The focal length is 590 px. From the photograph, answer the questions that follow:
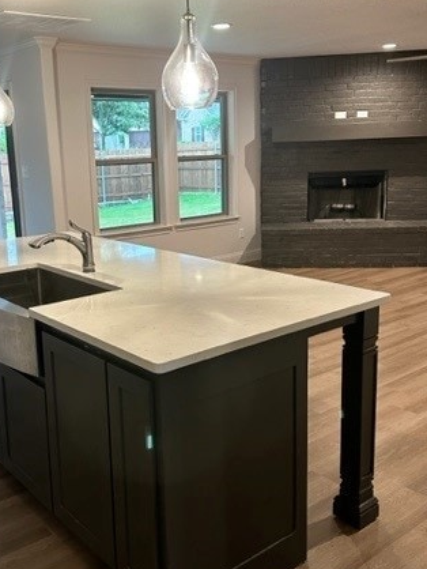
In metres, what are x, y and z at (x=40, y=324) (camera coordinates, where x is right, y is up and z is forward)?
(-0.63, -0.15, 2.13)

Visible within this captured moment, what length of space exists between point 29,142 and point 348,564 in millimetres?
4768

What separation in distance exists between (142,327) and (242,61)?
5.54 m

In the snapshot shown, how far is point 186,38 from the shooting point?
2.26 metres

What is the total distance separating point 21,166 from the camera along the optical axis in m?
5.83

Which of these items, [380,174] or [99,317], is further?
[380,174]

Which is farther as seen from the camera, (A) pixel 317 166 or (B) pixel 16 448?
(A) pixel 317 166

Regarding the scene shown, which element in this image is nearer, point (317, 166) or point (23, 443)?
point (23, 443)

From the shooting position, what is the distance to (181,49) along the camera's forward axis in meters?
2.27

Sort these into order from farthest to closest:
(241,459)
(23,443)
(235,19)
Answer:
(235,19) > (23,443) > (241,459)

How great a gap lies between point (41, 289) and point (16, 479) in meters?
0.96

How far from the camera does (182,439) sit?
1.71 metres

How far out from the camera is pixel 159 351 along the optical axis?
5.42 ft

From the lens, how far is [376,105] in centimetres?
682

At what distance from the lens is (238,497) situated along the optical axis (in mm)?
1907

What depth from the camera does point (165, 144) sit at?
6358mm

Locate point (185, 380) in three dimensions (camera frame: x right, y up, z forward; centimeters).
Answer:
(-8, -27, 168)

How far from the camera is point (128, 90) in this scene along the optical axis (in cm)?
606

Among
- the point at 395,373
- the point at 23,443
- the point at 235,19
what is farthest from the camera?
the point at 235,19

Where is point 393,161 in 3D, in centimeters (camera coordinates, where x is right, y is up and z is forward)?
(210, 144, 700)

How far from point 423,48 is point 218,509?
6.17 meters

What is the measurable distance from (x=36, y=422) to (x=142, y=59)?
4.68 meters

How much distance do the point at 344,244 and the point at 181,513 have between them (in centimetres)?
556
